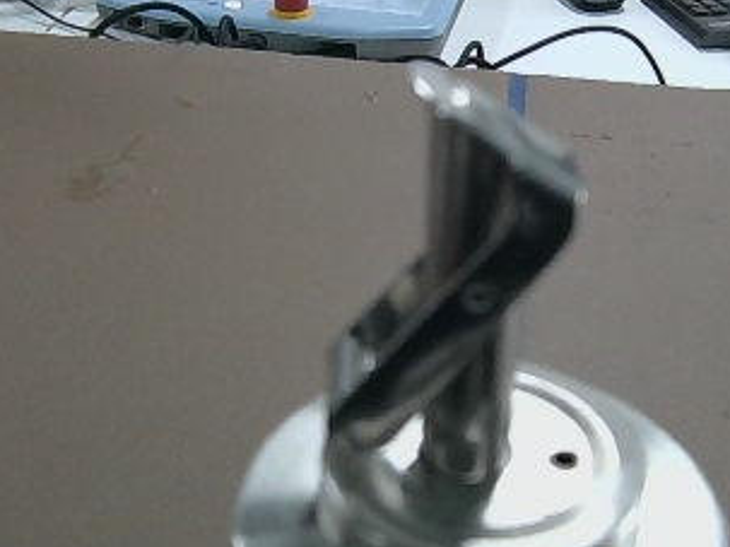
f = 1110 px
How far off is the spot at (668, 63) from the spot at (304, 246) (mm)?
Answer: approximately 572 mm
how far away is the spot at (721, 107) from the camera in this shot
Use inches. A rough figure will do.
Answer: approximately 24 in
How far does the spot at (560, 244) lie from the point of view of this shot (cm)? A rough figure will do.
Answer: approximately 15 cm
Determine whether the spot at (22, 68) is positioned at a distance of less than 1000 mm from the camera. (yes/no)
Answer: yes
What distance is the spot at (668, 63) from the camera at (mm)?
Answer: approximately 941 mm
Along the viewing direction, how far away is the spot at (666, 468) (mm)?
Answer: approximately 192 mm
